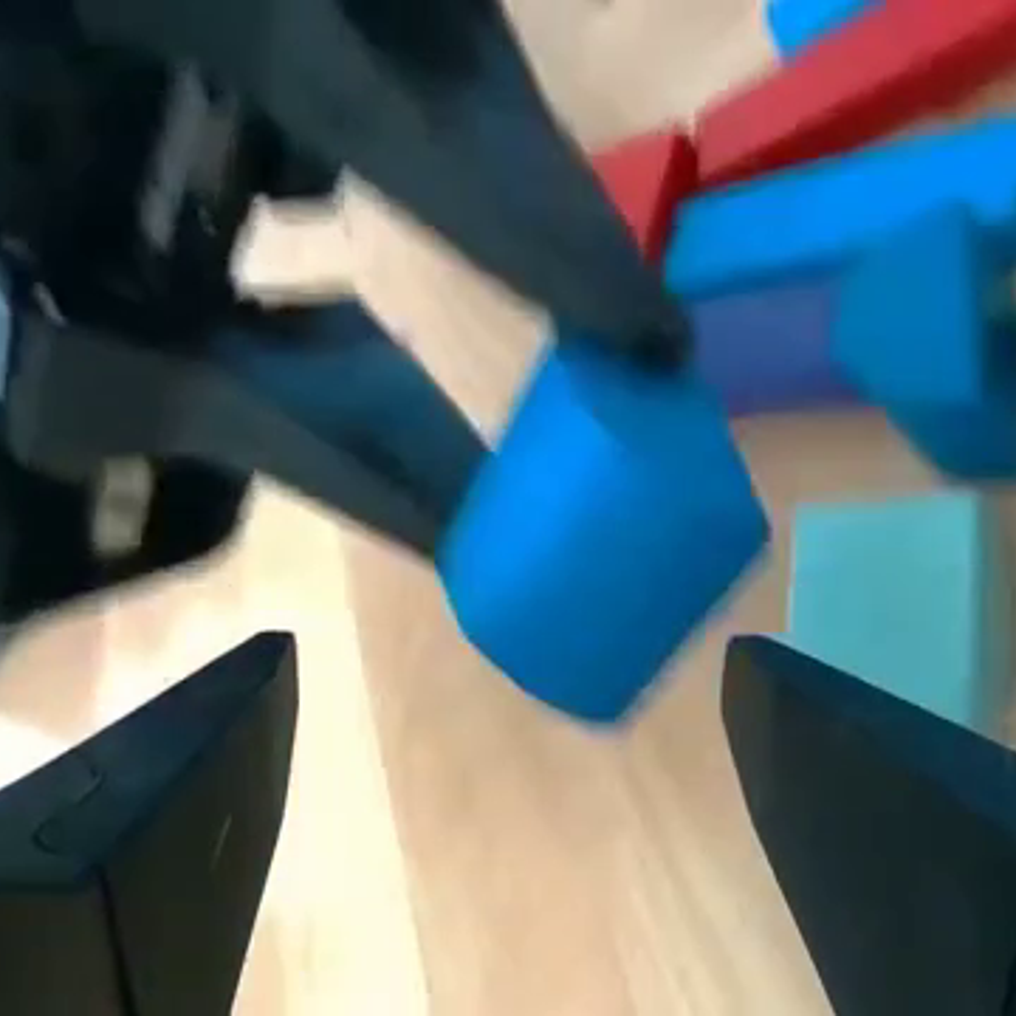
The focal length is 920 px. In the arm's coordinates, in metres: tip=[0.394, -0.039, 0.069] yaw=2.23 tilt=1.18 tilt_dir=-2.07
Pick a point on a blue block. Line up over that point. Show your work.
Blue block: pixel (608, 534)
Where the gripper would land: (526, 676)
Gap right in the image ≈ 0.019 m
Gap up in the image ≈ 0.005 m
Image right, in the arm's axes = (cos(yaw), sin(yaw)) = (cos(2.23), sin(2.23)) = (-0.612, 0.790)
Image up, in the arm's axes = (-sin(yaw), cos(yaw)) = (-0.790, -0.612)
Move = gap right · image right + gap up · image up = 0.019 · (-0.612, 0.790) + 0.005 · (-0.790, -0.612) = (-0.016, 0.012) m
Goal = tip + move = (0.394, -0.039) + (-0.016, 0.012) = (0.378, -0.027) m
Length of the move = √((-0.016)² + 0.012²) = 0.02000 m
Lined up to begin with (within 0.02 m)? 0.02000 ≥ 0.02, so no
